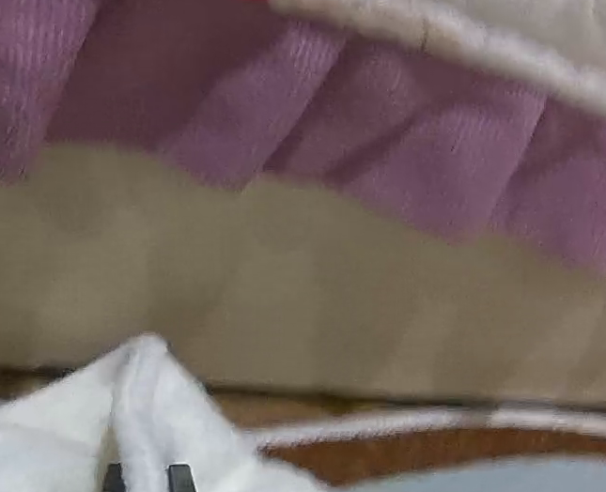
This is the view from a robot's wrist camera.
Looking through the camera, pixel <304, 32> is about 14.3 centimetres away.
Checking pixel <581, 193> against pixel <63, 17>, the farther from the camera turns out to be pixel <581, 193>.
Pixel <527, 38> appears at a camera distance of 16.1 centimetres.
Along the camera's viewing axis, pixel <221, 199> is 16.8 centimetres out.
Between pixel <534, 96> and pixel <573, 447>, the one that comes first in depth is pixel <534, 96>.
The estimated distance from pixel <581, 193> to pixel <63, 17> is 14.6 centimetres.
